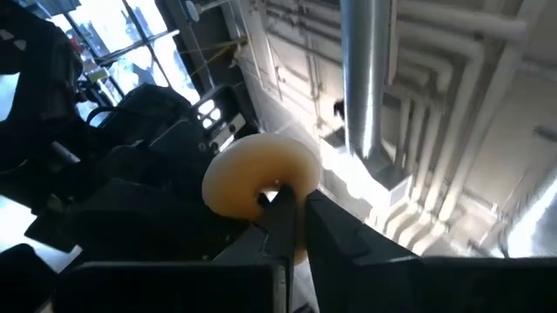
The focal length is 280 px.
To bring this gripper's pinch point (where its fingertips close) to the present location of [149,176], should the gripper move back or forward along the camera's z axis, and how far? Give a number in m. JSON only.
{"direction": "forward", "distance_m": 0.049}

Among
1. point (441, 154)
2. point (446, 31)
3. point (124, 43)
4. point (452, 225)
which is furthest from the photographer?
point (124, 43)

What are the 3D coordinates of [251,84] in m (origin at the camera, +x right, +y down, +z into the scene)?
(-0.454, -1.256, 5.038)

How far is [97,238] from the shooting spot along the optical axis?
125mm

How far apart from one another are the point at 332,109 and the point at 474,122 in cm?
174.3

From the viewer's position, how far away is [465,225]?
289.3 cm

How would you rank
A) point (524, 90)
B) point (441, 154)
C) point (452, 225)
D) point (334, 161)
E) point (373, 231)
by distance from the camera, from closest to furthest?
point (373, 231)
point (524, 90)
point (441, 154)
point (452, 225)
point (334, 161)

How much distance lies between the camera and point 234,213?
10.2cm

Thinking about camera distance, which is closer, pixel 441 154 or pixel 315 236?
pixel 315 236

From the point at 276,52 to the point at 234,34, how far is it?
1.076 metres

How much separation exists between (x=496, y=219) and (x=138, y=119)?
10.640ft

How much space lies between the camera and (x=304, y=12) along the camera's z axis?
3.240 m

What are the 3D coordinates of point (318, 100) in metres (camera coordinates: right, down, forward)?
(0.563, -0.748, 3.855)

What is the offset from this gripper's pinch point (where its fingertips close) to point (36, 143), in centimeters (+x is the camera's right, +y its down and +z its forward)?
(-19.2, -2.7, 10.2)

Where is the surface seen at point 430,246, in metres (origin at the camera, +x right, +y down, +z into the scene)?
(1.790, 1.068, 3.294)

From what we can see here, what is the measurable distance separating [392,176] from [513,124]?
1.227 metres

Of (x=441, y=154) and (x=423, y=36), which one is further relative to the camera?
(x=441, y=154)

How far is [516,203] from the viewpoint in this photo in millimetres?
2335

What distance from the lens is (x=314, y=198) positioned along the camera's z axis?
94 mm

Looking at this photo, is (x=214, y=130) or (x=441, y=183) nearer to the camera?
(x=214, y=130)

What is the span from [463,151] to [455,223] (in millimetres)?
914

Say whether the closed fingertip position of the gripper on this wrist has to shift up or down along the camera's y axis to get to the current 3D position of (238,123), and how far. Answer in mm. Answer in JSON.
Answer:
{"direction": "up", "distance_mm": 42}

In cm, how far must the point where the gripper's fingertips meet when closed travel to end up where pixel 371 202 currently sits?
350.9

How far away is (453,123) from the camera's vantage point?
96.47 inches

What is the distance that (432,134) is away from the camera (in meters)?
2.683

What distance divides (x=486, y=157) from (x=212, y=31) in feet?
13.577

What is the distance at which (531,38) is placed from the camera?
5.783 ft
